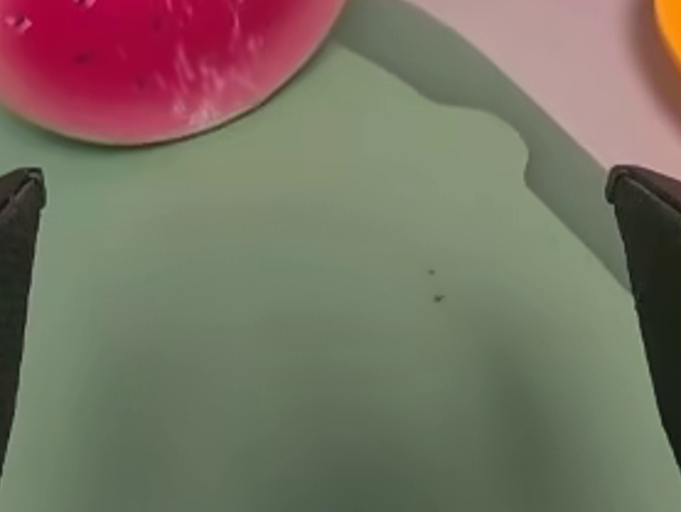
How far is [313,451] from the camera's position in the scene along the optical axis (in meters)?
0.207

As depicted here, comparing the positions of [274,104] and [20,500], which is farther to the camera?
[274,104]

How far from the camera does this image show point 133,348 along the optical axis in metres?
0.224

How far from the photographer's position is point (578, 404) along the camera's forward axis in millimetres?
215

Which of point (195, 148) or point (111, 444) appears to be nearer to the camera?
point (111, 444)

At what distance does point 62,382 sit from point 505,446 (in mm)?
97

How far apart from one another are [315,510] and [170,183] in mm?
102

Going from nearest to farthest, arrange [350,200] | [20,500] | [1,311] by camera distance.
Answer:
[1,311] < [20,500] < [350,200]

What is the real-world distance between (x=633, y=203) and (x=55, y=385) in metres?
0.140

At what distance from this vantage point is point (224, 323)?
0.749ft

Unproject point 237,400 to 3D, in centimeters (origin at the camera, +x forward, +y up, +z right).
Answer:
(21.5, -3.1, -2.3)

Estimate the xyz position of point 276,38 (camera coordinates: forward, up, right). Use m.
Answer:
(0.269, 0.062, -0.018)

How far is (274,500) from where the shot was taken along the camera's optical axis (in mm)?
199

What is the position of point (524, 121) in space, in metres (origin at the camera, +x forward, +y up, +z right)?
(0.275, 0.038, 0.051)

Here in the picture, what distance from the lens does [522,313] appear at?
231mm

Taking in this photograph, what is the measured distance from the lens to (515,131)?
273mm

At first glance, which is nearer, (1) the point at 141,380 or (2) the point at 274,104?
(1) the point at 141,380

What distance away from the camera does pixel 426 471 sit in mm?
204

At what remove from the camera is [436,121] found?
0.276 m

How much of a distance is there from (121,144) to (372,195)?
0.238 feet

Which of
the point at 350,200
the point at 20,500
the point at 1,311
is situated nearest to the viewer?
the point at 1,311

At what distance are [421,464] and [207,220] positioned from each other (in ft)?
0.280

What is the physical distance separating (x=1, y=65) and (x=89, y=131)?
0.031 meters
